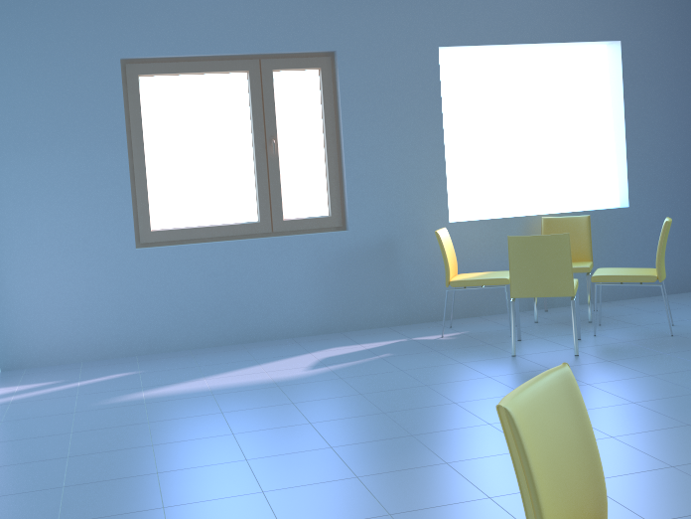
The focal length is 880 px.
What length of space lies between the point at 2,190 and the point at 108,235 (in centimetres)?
72

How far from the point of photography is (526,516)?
153 centimetres

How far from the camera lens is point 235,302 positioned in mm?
6044

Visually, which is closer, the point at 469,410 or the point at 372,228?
the point at 469,410

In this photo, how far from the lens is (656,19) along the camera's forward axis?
6730 millimetres

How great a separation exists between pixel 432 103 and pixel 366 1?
2.82ft

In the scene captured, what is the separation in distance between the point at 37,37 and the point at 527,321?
12.5 feet

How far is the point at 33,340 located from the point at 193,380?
52.7 inches

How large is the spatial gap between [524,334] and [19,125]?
3523 millimetres

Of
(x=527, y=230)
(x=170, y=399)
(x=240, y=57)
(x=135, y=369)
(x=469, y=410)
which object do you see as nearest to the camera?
(x=469, y=410)

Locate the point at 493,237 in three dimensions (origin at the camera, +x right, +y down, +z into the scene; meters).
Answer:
(1.09, -0.17, 6.51)

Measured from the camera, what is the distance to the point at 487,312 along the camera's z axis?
21.5 feet

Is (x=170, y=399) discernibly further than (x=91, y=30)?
No

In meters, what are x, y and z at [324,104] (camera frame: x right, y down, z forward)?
(-0.15, -1.09, 6.16)

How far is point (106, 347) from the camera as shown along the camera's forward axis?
19.2 feet

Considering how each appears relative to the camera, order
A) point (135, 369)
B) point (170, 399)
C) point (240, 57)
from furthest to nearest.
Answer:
1. point (240, 57)
2. point (135, 369)
3. point (170, 399)

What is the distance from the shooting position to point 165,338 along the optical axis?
5.94 metres

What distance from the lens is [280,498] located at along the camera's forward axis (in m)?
3.12

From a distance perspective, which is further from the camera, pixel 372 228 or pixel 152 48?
pixel 372 228

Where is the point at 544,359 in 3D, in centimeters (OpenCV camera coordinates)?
(112, 56, 500)

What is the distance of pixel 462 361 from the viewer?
5083 millimetres

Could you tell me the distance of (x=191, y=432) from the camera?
400 cm

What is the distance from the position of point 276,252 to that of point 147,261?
88 centimetres
